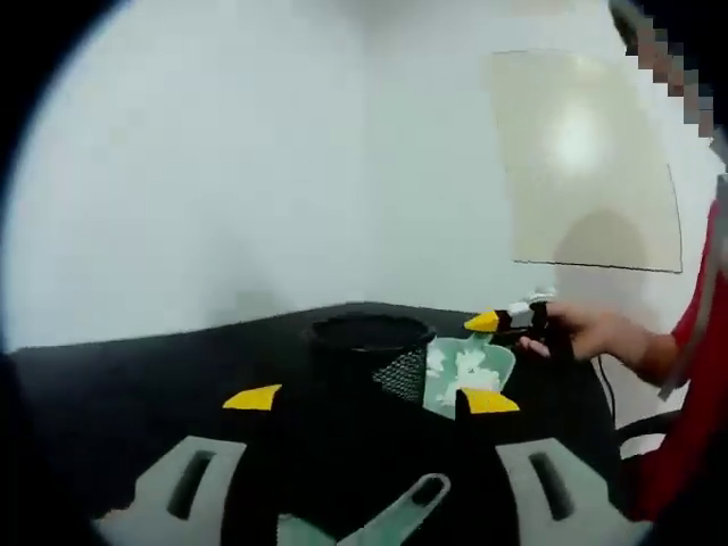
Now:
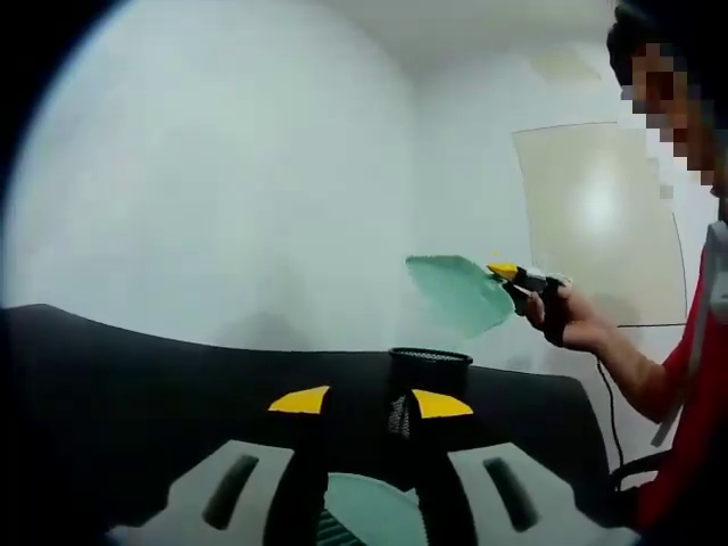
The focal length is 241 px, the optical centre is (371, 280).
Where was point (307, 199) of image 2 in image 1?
[242, 151]
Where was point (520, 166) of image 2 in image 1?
[485, 90]
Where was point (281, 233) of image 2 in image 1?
[217, 194]
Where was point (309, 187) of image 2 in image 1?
[244, 137]
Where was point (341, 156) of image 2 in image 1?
[278, 99]
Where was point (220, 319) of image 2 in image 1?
[168, 302]
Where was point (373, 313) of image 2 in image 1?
[335, 261]
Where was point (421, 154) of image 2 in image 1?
[373, 87]
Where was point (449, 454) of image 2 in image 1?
on the gripper
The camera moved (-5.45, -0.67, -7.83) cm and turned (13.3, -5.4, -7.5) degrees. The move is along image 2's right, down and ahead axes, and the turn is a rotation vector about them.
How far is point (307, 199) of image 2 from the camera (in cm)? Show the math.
In image 1: (242, 151)
Lens distortion: too large to triangulate
Depth ≈ 66.7 cm
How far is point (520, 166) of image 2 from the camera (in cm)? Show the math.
In image 1: (485, 90)
Lens distortion: too large to triangulate
Depth ≈ 69.1 cm
